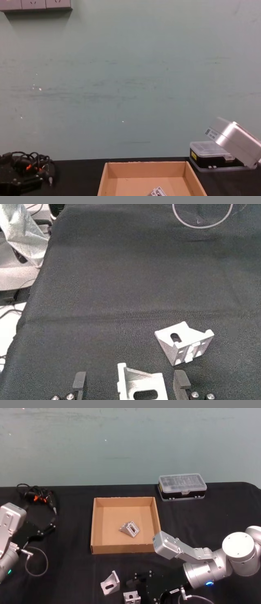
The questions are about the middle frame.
(1) Quick check: how far is the small silver-grey cast-metal angle iron at (140,395) from the spot at (122,320) in cm?
Solution: Estimated: 8.3 cm.
(2) Of the two, the spot at (29,338) and the spot at (7,387), which one is farther back?
Solution: The more distant is the spot at (29,338).
(3) Give me the depth of the spot at (25,289). Report lengths in cm.
Solution: Maybe 117.4 cm.
(4) In three-dimensional space, how far apart are the spot at (7,387) and the spot at (189,311) in cm?
Solution: Around 20.6 cm, point to point.
(5) What's the depth to the small silver-grey cast-metal angle iron at (140,395) in cm?
Solution: 19.2 cm from the camera.
(6) How far does the spot at (25,289) sit from the spot at (29,338) in cm?
Solution: Looks like 106.2 cm.
(7) Quick sanity check: the spot at (214,323) more than 35 cm out from the camera?
Solution: no
